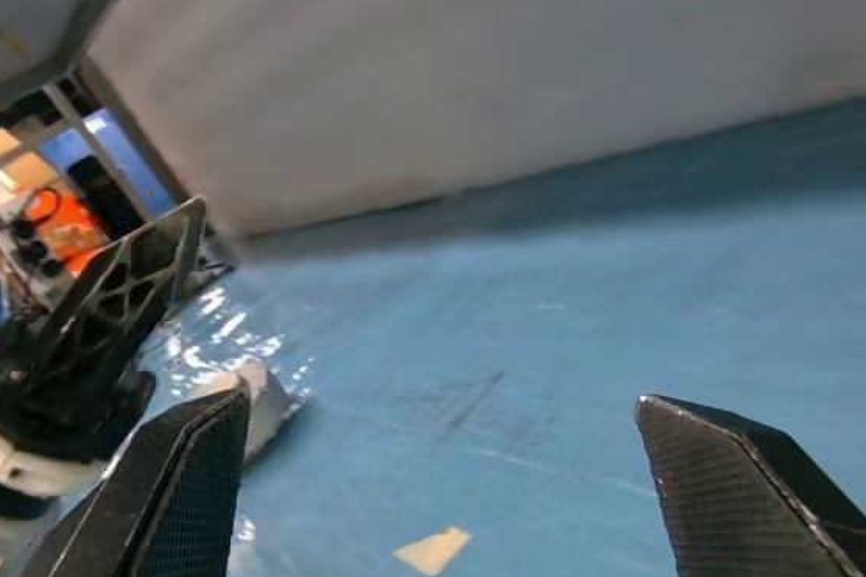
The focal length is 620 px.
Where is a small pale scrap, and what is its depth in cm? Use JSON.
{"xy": [433, 552], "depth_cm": 26.4}
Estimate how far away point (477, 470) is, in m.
0.30
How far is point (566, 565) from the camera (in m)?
0.23
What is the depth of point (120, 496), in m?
0.07
